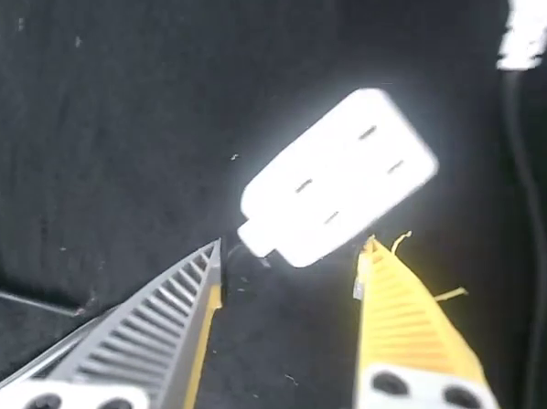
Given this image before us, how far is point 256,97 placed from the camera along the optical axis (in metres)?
0.130

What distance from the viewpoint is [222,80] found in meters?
0.129

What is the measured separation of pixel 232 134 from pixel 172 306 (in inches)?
2.31

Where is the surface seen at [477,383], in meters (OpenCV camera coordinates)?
(0.037, 0.032, 0.077)

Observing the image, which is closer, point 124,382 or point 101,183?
point 124,382

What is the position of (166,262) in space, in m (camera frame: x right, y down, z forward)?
(-0.037, 0.020, 0.142)

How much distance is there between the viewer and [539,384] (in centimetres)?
14.8

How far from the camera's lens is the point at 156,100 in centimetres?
13.1

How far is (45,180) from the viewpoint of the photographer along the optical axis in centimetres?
13.7

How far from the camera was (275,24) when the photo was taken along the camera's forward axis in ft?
0.411

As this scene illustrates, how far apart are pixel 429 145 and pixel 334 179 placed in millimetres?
31

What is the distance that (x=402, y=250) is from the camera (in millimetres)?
139

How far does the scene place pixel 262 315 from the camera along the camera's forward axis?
0.146m

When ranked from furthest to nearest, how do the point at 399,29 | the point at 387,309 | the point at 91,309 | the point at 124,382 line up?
the point at 91,309 > the point at 399,29 > the point at 387,309 > the point at 124,382

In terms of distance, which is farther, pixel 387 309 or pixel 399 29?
pixel 399 29

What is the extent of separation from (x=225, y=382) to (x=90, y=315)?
0.054 m

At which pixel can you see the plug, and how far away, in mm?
[534,22], 123 mm

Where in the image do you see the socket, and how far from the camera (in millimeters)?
[338,178], 135 millimeters

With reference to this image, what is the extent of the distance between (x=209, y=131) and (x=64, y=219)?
2.27 inches
